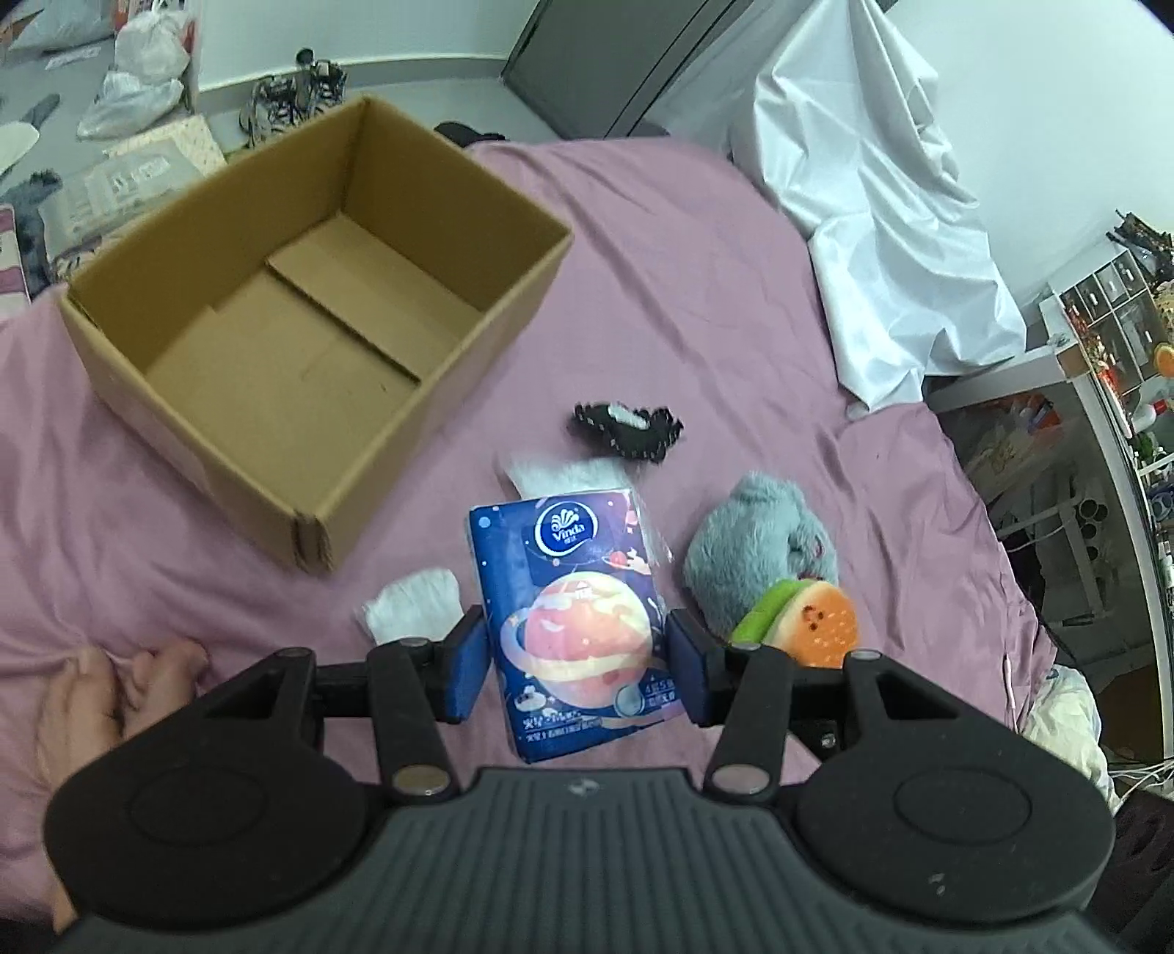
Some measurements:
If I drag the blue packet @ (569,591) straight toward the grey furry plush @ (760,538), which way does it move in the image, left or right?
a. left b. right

b. right

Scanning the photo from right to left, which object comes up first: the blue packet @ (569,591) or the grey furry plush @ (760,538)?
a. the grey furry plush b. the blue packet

a. the grey furry plush

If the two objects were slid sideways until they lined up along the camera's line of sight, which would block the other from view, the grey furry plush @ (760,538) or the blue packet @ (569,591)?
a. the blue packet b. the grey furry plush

a. the blue packet

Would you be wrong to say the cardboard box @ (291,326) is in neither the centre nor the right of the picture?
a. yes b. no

b. no

